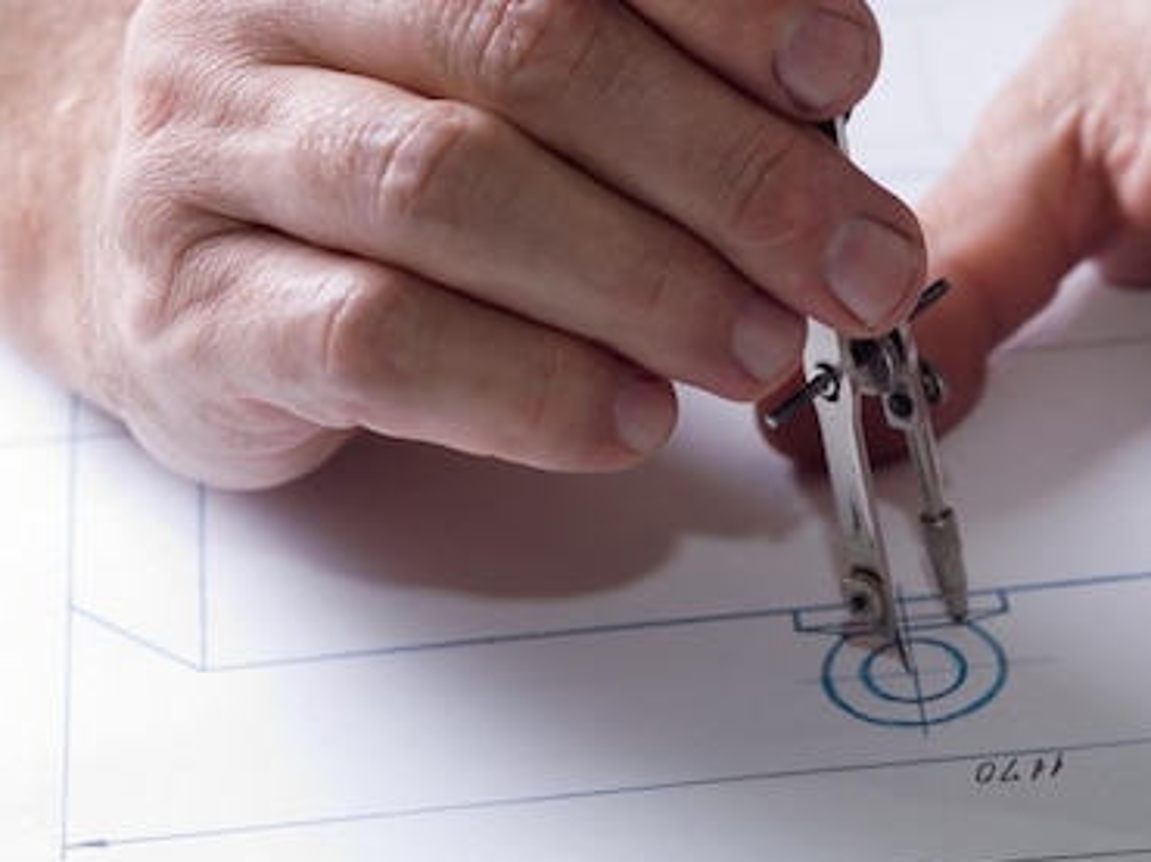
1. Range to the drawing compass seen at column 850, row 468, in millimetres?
approx. 512 millimetres
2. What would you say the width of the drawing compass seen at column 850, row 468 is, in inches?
approx. 0.9 inches
